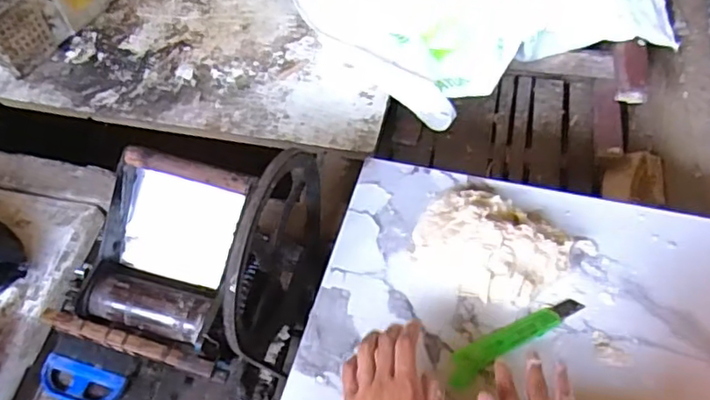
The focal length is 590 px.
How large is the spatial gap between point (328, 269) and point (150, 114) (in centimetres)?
65.3

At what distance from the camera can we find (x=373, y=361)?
57.5 centimetres

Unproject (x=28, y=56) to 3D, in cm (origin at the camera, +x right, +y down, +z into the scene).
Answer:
(-70.5, -30.9, 126.6)

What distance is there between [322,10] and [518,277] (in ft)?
2.427

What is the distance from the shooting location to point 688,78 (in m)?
1.142

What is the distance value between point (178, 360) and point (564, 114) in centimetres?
101.9

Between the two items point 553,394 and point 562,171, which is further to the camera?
point 562,171

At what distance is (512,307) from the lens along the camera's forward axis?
26.75 inches

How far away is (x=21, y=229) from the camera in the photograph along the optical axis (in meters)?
1.074

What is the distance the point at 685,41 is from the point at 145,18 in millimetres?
1168

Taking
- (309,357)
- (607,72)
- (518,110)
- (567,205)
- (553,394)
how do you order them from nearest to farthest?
(553,394) → (309,357) → (567,205) → (607,72) → (518,110)

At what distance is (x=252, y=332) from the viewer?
0.723 m

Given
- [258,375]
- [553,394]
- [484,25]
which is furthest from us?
[484,25]

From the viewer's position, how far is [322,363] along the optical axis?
2.178 ft

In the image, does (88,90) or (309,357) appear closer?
(309,357)

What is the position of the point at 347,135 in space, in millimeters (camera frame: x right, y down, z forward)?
(-14, -122, 1124)

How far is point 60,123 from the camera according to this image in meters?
1.224

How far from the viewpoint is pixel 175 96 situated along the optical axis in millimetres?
1217

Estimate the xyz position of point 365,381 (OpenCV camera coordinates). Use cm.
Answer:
(1.0, 17.2, 56.8)

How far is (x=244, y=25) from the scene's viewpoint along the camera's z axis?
1.327 meters

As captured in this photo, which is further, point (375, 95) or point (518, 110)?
point (518, 110)

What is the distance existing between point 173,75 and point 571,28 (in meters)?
0.803

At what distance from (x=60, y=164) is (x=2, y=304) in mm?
296
